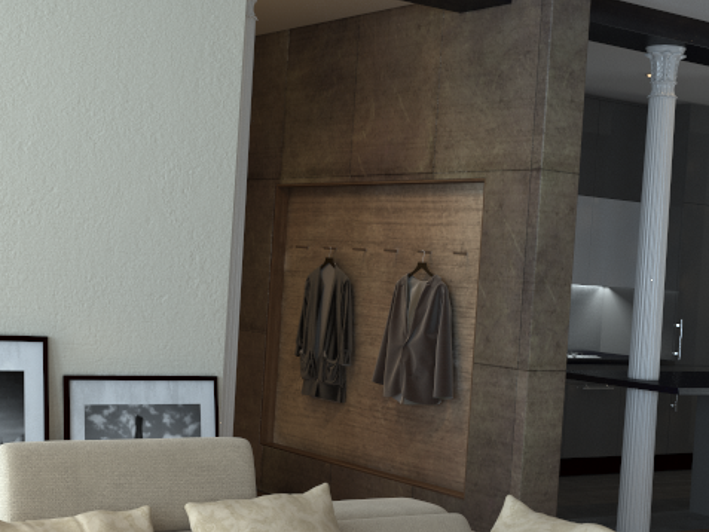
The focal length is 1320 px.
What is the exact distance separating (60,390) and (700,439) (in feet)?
16.9

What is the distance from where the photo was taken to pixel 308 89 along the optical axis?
830 cm

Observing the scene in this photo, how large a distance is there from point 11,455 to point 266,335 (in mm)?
5092

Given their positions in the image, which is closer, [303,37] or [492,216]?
[492,216]

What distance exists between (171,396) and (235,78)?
136cm

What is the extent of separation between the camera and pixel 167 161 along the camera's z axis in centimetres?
537

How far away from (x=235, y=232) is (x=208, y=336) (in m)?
0.71

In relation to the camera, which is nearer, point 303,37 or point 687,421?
point 303,37

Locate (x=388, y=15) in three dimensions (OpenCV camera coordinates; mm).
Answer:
(195, -1452, 7694)

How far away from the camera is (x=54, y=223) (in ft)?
16.7

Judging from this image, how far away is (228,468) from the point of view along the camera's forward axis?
3.85 meters

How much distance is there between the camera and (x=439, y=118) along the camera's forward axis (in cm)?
728

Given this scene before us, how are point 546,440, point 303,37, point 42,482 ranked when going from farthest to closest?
1. point 303,37
2. point 546,440
3. point 42,482

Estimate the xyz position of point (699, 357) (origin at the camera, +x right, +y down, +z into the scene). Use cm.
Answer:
(283, 75, 1097)

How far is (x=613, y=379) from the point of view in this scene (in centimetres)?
772

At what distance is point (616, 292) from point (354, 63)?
14.0 ft

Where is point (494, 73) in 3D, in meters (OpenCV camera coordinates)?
(0.73, -1.01, 6.95)

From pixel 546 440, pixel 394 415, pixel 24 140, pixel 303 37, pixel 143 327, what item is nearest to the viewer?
pixel 24 140

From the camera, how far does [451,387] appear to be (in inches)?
280

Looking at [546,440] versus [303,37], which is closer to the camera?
[546,440]

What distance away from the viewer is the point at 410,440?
749 centimetres

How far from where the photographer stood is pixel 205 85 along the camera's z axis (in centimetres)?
547

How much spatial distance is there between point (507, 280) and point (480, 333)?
1.10 ft
